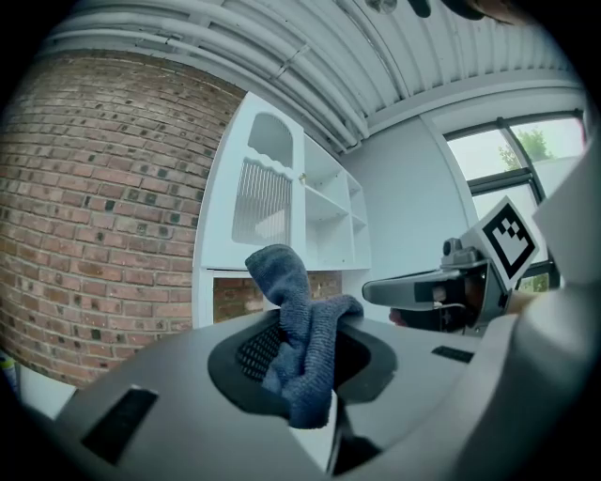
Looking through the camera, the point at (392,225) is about 44 inches away.
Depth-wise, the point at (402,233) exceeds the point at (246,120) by 27 inches.
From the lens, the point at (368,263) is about 37 inches away.
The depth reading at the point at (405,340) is 2 inches.
